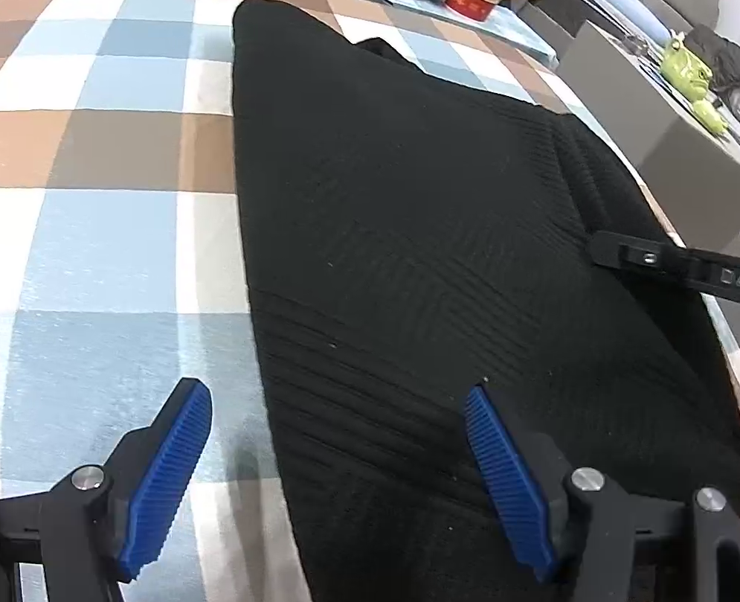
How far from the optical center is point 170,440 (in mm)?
83

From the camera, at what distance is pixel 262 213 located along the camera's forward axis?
17.7cm

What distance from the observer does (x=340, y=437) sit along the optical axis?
0.14 m

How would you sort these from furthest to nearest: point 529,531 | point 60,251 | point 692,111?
point 692,111
point 60,251
point 529,531

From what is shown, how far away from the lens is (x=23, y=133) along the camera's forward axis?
0.18 metres

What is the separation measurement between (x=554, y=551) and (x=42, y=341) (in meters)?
0.17

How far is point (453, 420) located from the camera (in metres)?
0.15

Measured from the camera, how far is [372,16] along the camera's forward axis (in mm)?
423

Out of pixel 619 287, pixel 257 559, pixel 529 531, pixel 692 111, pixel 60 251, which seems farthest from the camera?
pixel 692 111

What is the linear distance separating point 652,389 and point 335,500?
16.8 cm

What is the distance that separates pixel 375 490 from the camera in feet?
0.42

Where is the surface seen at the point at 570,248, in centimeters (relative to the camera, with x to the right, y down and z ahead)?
(11.1, -2.7, 23.7)

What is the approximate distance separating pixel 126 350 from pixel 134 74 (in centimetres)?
19.1

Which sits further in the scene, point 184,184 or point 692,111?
point 692,111

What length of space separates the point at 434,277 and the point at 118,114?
0.19m

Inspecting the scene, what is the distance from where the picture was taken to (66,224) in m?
0.16

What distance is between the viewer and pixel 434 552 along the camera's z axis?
125 mm

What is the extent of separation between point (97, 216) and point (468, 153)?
0.20 meters

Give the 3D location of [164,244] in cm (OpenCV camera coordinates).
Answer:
(-8.2, -2.2, 17.1)

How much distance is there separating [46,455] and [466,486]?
0.444ft

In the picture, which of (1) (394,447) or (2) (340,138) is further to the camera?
(2) (340,138)

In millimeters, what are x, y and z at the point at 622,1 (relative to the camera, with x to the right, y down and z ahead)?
(1556, -1723, 1988)
